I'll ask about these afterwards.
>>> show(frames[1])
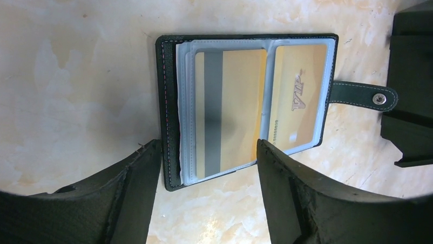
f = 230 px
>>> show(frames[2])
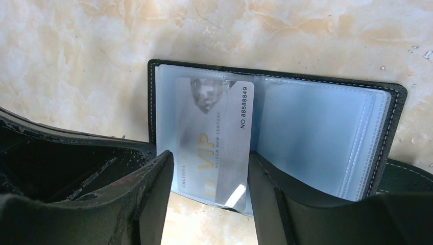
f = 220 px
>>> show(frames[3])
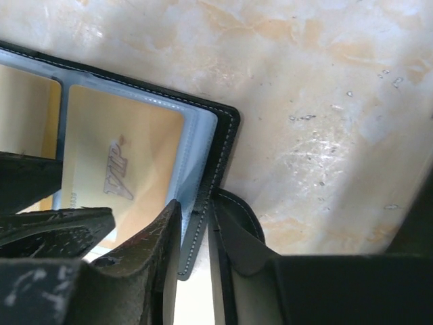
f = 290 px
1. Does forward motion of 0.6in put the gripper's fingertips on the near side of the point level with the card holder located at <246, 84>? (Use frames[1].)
Yes.
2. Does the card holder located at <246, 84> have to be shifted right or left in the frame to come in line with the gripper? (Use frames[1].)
Left.
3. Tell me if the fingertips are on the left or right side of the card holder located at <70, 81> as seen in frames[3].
Right.
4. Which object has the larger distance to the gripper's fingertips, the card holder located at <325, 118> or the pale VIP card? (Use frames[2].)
The card holder.
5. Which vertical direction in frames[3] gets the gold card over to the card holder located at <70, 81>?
Up.
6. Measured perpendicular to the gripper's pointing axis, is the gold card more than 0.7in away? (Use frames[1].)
Yes.
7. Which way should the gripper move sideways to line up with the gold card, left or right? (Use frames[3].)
Left.
